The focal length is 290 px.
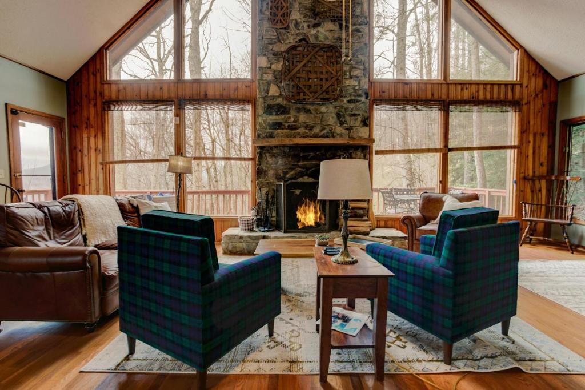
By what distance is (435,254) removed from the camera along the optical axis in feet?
6.07

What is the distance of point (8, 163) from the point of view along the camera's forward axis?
392cm

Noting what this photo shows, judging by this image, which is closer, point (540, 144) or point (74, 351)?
point (74, 351)

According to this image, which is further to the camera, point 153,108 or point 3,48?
point 153,108

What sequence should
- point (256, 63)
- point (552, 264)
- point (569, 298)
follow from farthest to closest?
1. point (256, 63)
2. point (552, 264)
3. point (569, 298)

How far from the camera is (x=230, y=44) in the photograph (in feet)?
16.0

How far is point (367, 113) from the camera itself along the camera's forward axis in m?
4.46

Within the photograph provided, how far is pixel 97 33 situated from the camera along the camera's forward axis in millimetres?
4531

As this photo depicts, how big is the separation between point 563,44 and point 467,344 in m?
4.79

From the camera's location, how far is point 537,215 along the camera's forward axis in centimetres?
492

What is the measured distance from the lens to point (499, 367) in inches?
66.9

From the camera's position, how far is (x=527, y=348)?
74.5 inches

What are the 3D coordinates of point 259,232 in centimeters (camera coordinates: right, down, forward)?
(-49, 55, 434)

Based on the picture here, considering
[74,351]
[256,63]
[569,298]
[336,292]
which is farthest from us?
[256,63]

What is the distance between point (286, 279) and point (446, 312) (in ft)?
5.82

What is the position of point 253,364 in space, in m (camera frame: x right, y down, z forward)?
(-0.23, 1.00, 1.74)

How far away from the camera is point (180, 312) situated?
1.45 meters

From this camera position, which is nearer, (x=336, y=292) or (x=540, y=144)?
(x=336, y=292)

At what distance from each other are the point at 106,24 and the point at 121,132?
1.63m

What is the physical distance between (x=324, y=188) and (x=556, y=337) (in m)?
1.99

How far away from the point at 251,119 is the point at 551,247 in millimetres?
5088

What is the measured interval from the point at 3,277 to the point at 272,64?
3878 mm

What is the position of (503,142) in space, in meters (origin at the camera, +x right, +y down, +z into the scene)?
(3.52, -0.88, 4.90)
